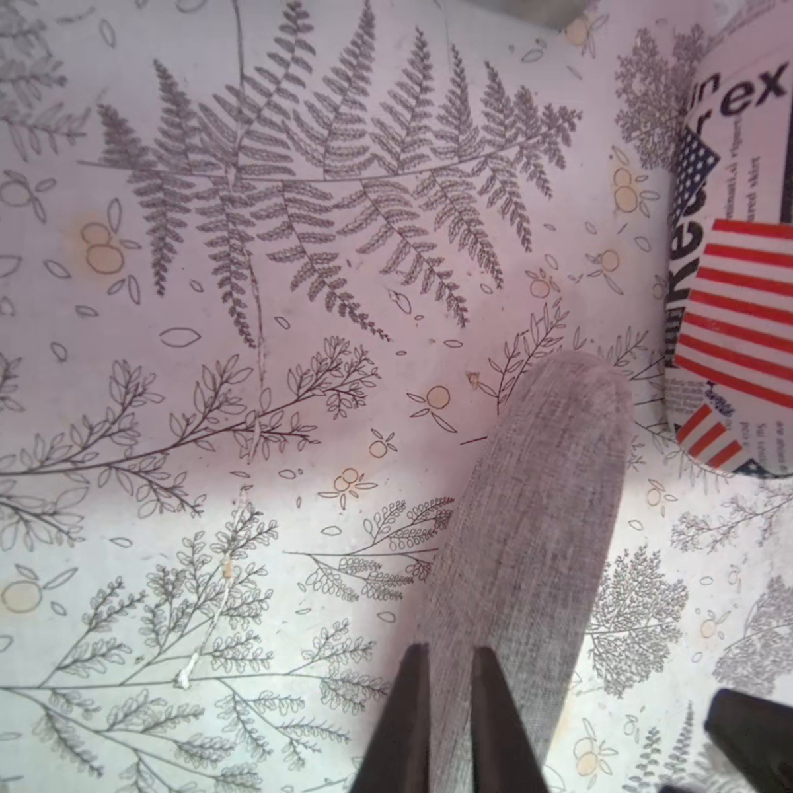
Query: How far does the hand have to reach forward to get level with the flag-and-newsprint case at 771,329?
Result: 8.2 centimeters
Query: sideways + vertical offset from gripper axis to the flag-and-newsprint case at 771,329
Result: 10.4 centimeters to the right, 4.4 centimeters up
